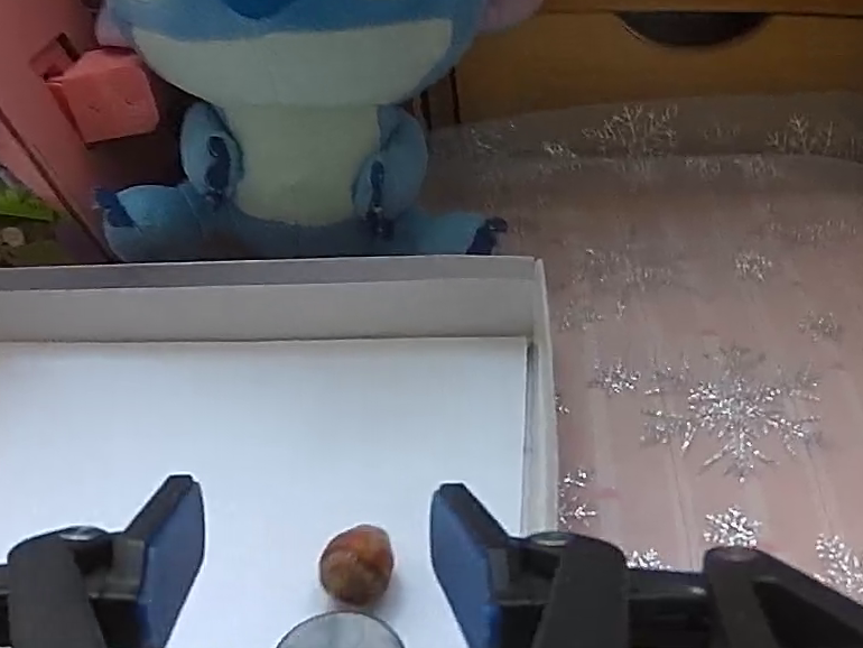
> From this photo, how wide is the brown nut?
1.8 centimeters
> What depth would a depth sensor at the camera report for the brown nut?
20.3 centimeters
